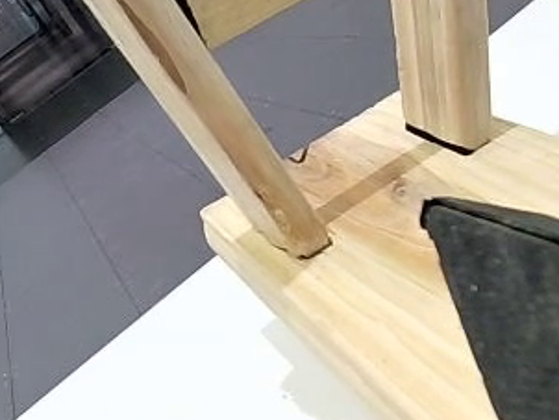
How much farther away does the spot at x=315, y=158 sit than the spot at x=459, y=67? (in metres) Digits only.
0.052
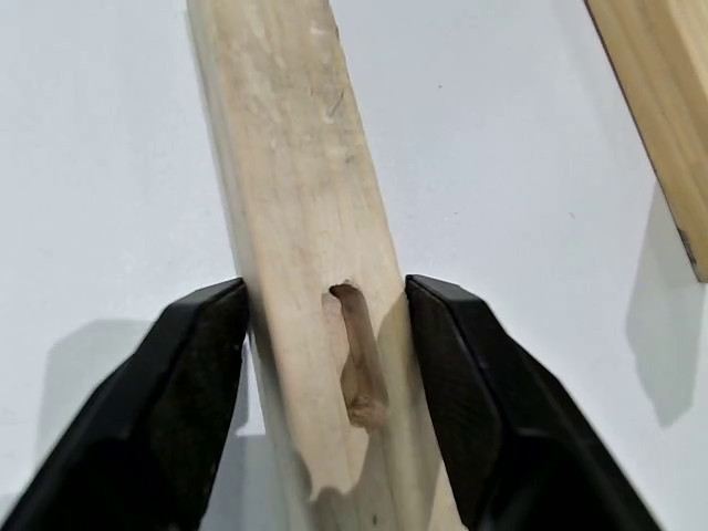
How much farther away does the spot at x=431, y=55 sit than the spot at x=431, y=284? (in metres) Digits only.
0.047
